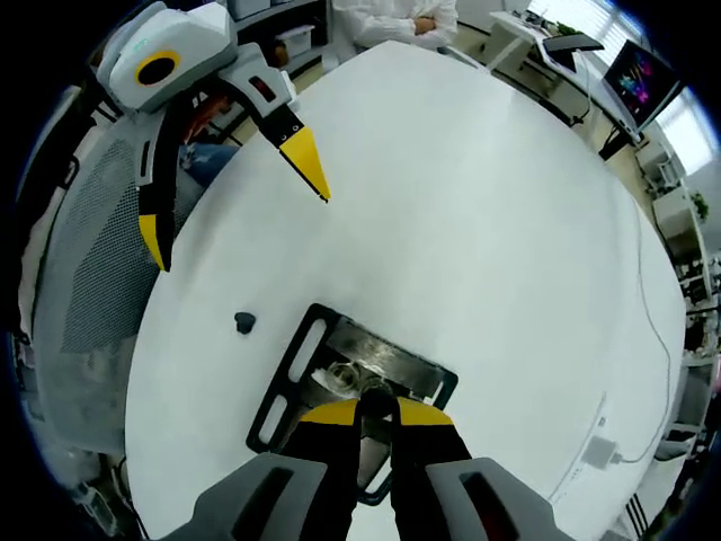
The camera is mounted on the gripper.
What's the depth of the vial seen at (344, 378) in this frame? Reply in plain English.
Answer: 0.138 meters, roughly.
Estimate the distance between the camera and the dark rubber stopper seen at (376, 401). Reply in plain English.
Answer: 0.119 meters or so.
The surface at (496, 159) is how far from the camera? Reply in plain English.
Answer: About 0.231 meters.
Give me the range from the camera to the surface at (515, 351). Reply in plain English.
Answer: Estimated at 0.191 meters.
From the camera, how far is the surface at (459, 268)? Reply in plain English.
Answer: 0.203 meters from the camera.
